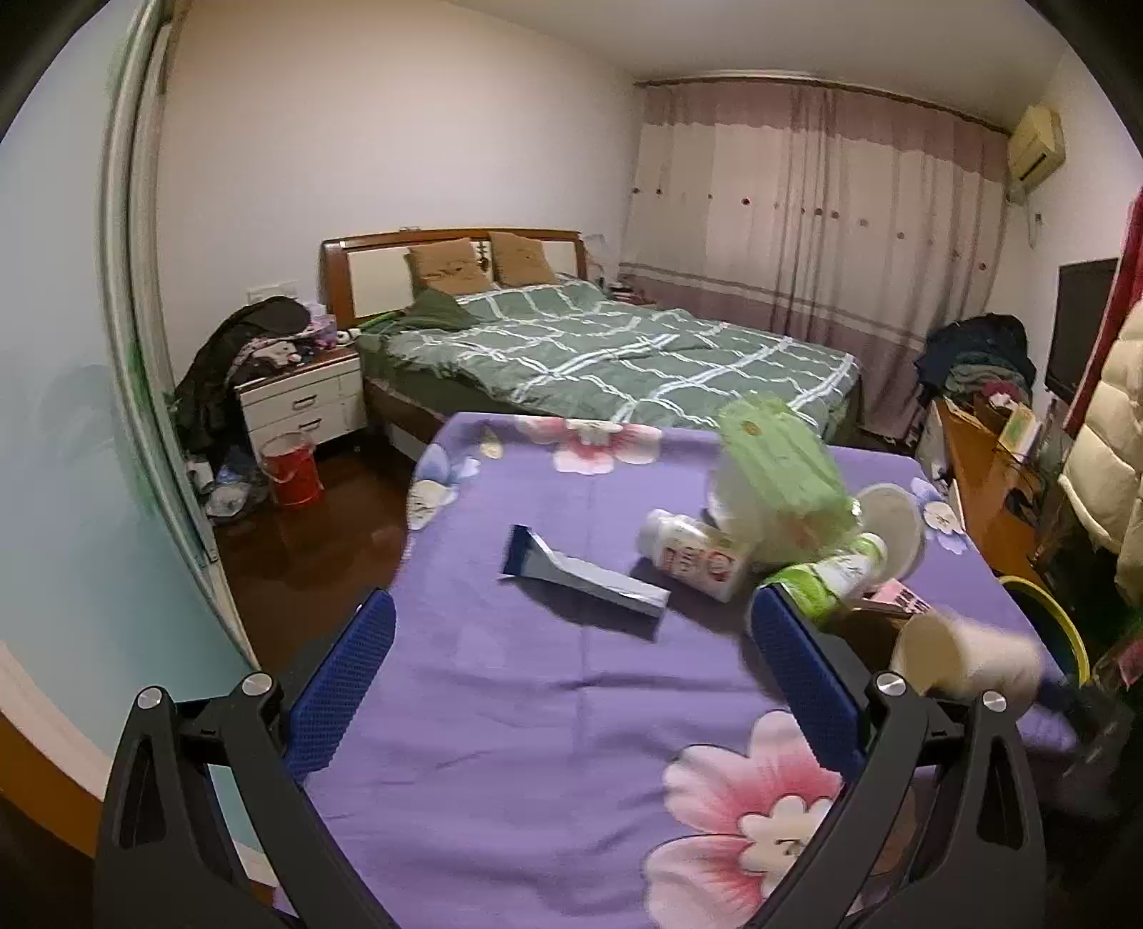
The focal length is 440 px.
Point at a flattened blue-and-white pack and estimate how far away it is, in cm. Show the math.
Position in the image: (583, 572)
Edge pixels: (505, 548), (668, 597)
Span in pixels = √((668 − 505)² + (597 − 548)²) = 170 px
Real span ≈ 12.1 cm
Depth = focal length × real span ÷ span in pixels = 440 × 12.1 ÷ 170 = 31.3 cm
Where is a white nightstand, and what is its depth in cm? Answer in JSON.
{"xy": [300, 407], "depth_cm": 158.4}
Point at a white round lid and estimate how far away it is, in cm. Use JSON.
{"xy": [892, 525], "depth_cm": 28.8}
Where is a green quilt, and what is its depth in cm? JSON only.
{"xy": [608, 351], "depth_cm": 146.9}
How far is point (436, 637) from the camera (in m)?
0.262
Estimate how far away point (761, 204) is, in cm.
249.4
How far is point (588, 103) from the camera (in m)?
2.397
